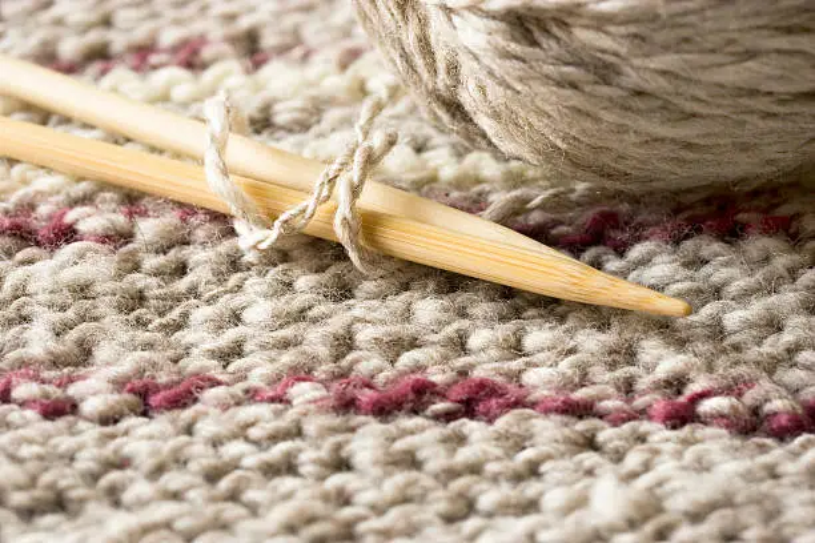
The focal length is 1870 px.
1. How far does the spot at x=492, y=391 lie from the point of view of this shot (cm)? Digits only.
20.8
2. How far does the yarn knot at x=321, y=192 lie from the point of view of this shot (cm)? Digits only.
22.1
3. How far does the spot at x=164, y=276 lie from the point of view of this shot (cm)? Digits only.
22.6
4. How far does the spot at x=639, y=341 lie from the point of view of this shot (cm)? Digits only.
21.4
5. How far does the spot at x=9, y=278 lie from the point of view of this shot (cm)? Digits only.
22.4
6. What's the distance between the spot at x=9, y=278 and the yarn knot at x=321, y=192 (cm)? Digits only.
3.9
